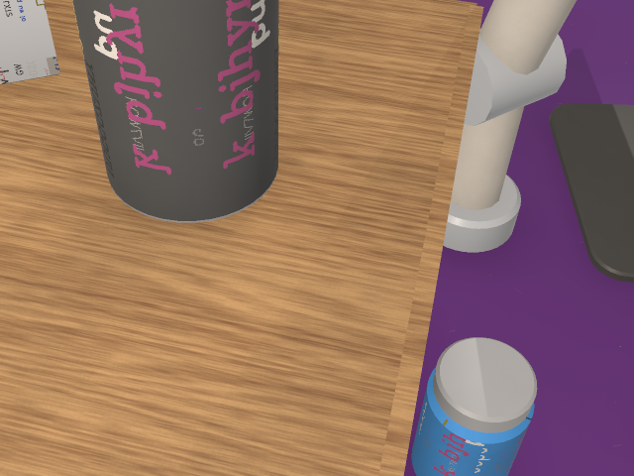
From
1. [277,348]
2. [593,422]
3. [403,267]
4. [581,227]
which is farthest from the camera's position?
[581,227]

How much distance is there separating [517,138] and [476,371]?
0.359 meters

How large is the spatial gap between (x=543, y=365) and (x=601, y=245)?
129mm

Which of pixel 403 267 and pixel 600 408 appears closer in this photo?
pixel 403 267

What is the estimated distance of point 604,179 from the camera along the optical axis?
0.713 meters

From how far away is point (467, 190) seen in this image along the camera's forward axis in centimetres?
63.4

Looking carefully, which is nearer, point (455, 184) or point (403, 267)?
point (403, 267)

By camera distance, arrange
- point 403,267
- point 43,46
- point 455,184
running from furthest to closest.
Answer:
point 455,184
point 43,46
point 403,267

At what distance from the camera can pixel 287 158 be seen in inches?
13.02

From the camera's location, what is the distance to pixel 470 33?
39.8 cm

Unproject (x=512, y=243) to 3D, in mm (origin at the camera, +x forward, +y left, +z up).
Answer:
(670, -159, -4)

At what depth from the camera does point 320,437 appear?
0.244 meters

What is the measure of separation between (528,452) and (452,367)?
121 mm

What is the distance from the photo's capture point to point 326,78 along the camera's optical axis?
36.9cm

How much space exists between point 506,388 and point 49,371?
10.83 inches

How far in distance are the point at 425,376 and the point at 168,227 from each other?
0.322 metres

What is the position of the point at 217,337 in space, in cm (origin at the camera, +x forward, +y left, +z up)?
(26.8, 3.2, -3.2)

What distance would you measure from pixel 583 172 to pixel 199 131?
52.6cm

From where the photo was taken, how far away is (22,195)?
0.311 m

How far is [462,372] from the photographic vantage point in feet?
1.509

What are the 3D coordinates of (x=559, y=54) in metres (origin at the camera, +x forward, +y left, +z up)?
(0.563, -0.166, 0.126)

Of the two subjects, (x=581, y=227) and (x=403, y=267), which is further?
(x=581, y=227)

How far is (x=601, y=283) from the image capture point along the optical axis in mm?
644
